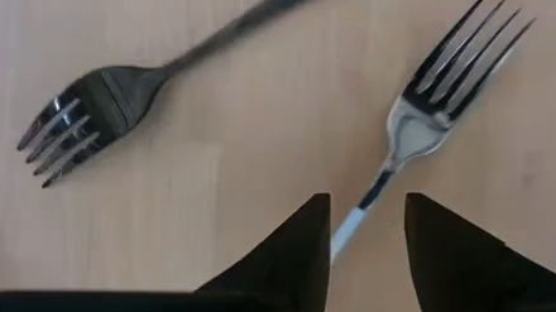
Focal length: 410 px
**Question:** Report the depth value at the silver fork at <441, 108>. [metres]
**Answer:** 0.134 metres

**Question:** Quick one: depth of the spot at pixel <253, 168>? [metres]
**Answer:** 0.149 metres

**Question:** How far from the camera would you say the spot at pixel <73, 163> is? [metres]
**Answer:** 0.154 metres

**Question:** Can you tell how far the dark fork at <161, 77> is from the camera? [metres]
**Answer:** 0.148 metres

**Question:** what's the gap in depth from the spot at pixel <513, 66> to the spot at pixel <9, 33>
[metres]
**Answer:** 0.033 metres

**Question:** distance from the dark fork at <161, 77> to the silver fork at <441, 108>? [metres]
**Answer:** 0.098 metres

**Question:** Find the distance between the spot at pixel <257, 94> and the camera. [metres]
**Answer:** 0.146 metres

